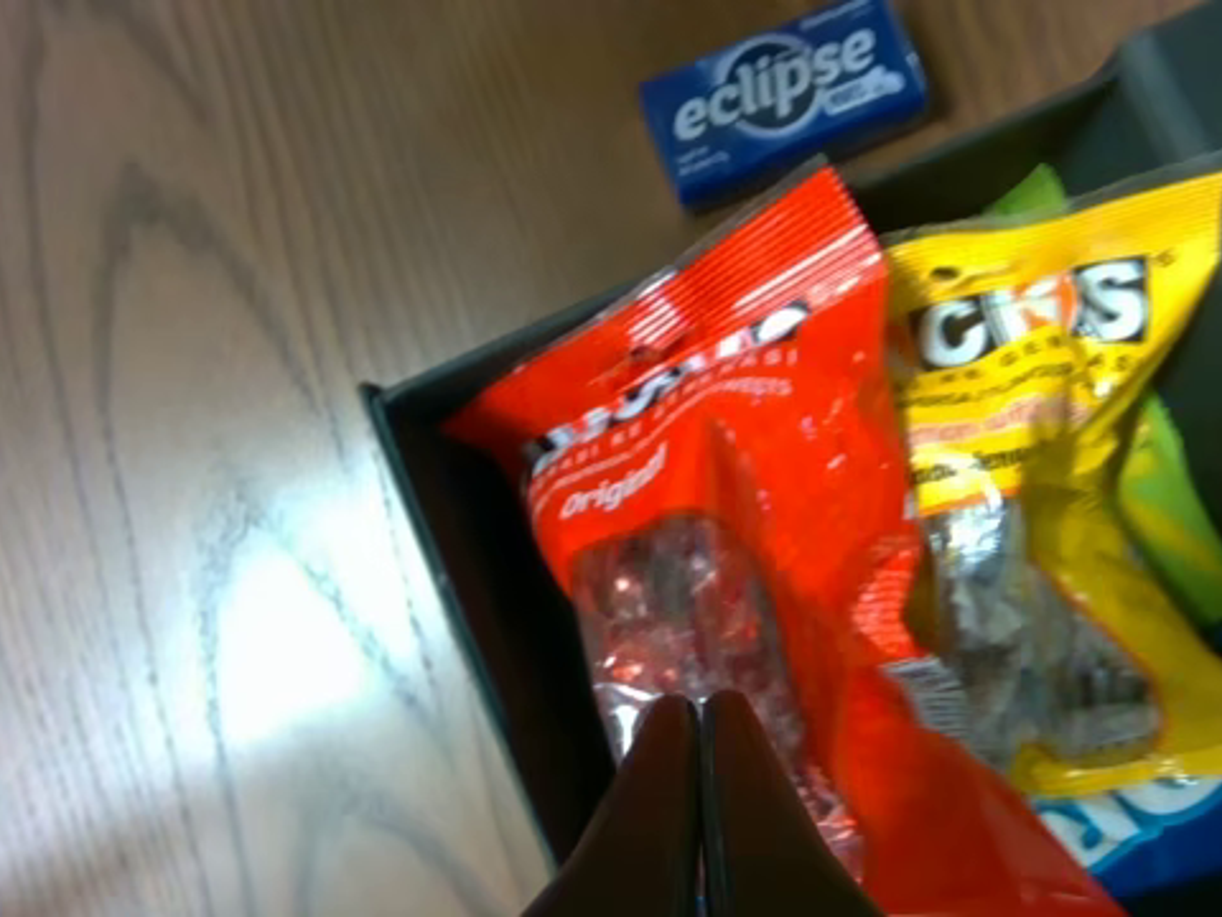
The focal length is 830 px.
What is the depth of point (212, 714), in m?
0.264
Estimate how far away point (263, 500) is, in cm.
26.7
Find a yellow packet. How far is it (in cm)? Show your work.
Location: (1042, 304)
Endpoints: (1049, 215), (1124, 783)
Apparent size = sqrt((1124 - 1049)**2 + (783 - 215)**2) = 573 px
Physical size ~ 12.7 cm
Depth = focal length * physical size / apparent size = 830 * 12.7 / 573 = 18.4 cm
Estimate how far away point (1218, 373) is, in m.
0.184
